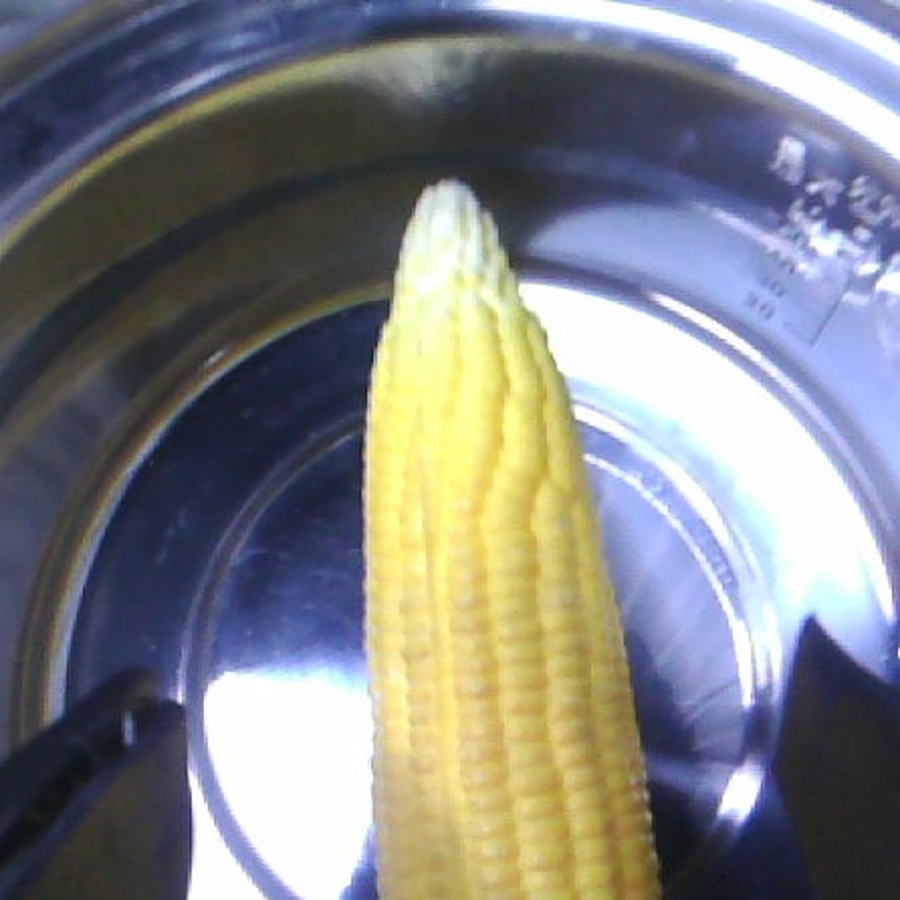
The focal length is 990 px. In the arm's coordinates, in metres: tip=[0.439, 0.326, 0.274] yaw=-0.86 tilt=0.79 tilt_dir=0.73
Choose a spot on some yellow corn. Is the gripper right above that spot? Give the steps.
Yellow corn: pixel (513, 816)
Spot straight below the gripper: (489, 770)
Gap right in the image ≈ 0.003 m
Gap up in the image ≈ -0.005 m
Image right, in the arm's axes = (cos(yaw), sin(yaw)) = (cos(-0.86), sin(-0.86)) = (0.652, -0.758)
Image up, in the arm's axes = (-sin(yaw), cos(yaw)) = (0.758, 0.652)
Move = gap right × image right + gap up × image up = 0.003 × (0.652, -0.758) + (-0.005) × (0.758, 0.652) = (-0.002, -0.006) m
Target = tip + move = (0.439, 0.326) + (-0.002, -0.006) = (0.437, 0.320) m
Distance to move = √((-0.002)² + (-0.006)²) = 0.006 m
Lined up (within 0.02 m)? 0.006 < 0.02, so yes
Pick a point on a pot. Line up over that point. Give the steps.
Pot: pixel (810, 237)
Spot straight below the gripper: (489, 770)
Gap right in the image ≈ 0.064 m
Gap up in the image ≈ 0.099 m
Image right, in the arm's axes = (cos(yaw), sin(yaw)) = (cos(-0.86), sin(-0.86)) = (0.652, -0.758)
Image up, in the arm's axes = (-sin(yaw), cos(yaw)) = (0.758, 0.652)
Move = gap right × image right + gap up × image up = 0.064 × (0.652, -0.758) + 0.099 × (0.758, 0.652) = (0.117, 0.016) m
Target = tip + move = (0.439, 0.326) + (0.117, 0.016) = (0.556, 0.342) m
Distance to move = √(0.117² + 0.016²) = 0.118 m
Lined up already (within 0.02 m)? 0.118 ≥ 0.02, so no
